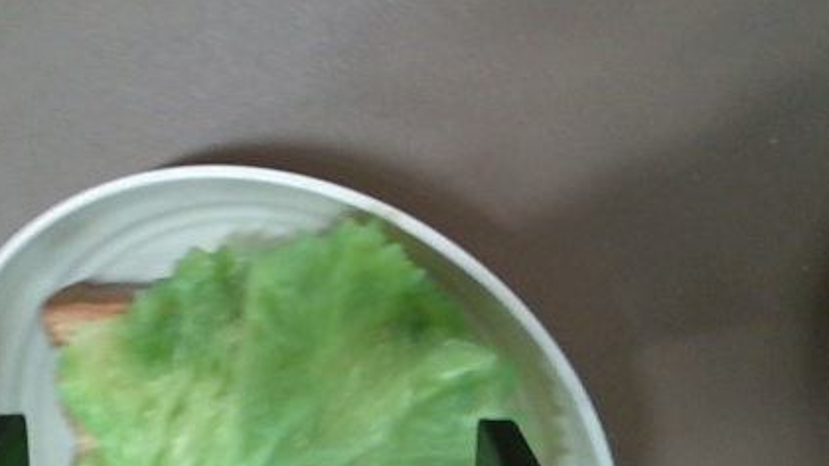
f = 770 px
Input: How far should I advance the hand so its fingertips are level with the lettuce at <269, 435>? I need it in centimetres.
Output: Roughly 1.9 cm.
